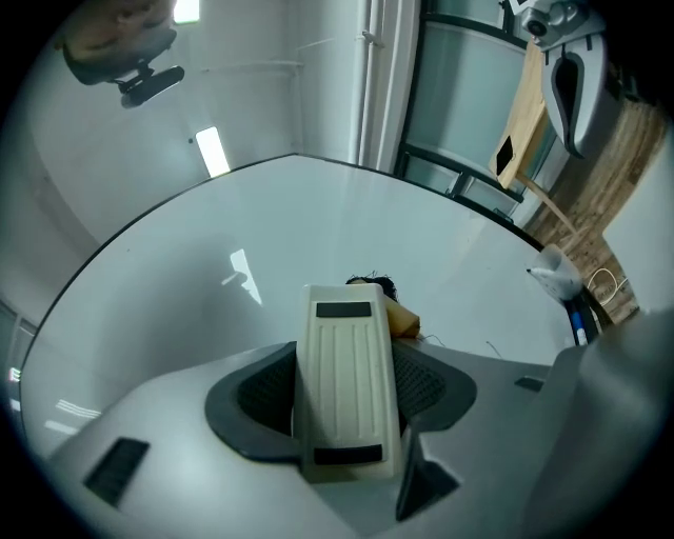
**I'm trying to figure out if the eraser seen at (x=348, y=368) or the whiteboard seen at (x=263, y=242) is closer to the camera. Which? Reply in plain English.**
Comparing the eraser seen at (x=348, y=368) and the whiteboard seen at (x=263, y=242), the smaller distance from the camera belongs to the eraser.

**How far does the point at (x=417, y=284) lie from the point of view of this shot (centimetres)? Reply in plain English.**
Looking through the camera, the point at (x=417, y=284) is about 15.5cm away.

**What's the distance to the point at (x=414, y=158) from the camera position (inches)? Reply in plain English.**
The depth of the point at (x=414, y=158) is 70.4in.

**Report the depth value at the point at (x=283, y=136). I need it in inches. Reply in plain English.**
The point at (x=283, y=136) is at a depth of 66.8in.

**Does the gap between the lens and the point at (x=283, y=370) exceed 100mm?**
no

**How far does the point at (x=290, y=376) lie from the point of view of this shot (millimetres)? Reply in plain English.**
The z-distance from the camera to the point at (x=290, y=376) is 70mm.

